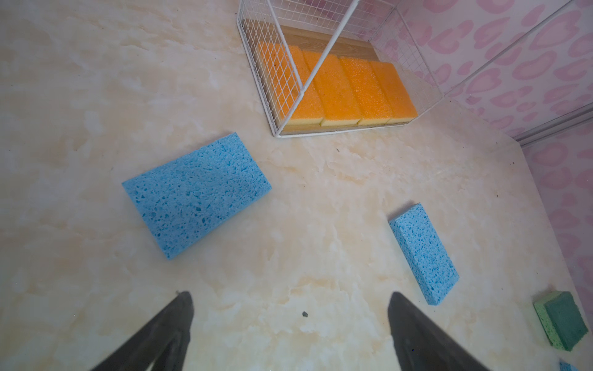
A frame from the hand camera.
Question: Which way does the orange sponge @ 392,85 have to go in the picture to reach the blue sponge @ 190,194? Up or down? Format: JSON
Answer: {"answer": "down"}

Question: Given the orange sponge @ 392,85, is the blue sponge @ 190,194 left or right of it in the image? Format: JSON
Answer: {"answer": "left"}

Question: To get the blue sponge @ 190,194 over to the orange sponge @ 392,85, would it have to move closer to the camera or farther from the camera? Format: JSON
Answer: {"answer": "farther"}

